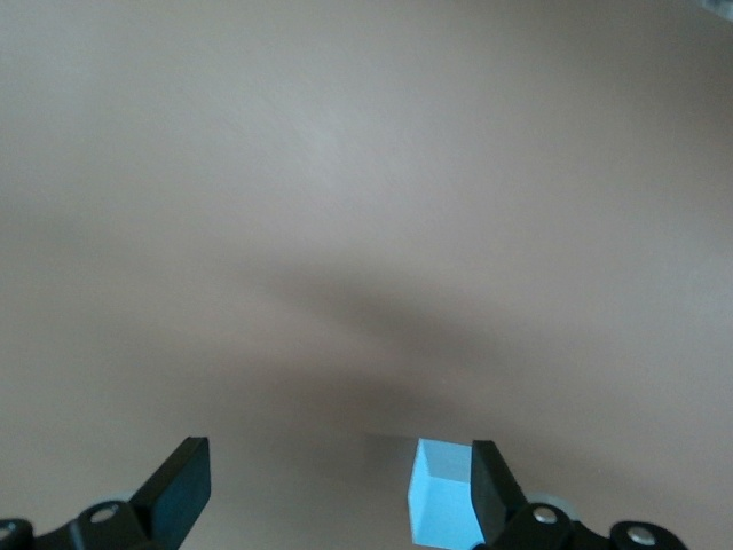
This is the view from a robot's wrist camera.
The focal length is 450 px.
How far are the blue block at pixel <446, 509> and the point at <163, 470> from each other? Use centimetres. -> About 26.2 centimeters, straight-line.
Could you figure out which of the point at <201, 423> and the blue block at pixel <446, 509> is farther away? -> The point at <201, 423> is further.
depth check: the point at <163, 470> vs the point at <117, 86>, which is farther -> My answer is the point at <117, 86>.
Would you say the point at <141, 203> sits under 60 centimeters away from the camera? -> yes
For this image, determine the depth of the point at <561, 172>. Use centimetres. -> 35.2 centimeters or so.
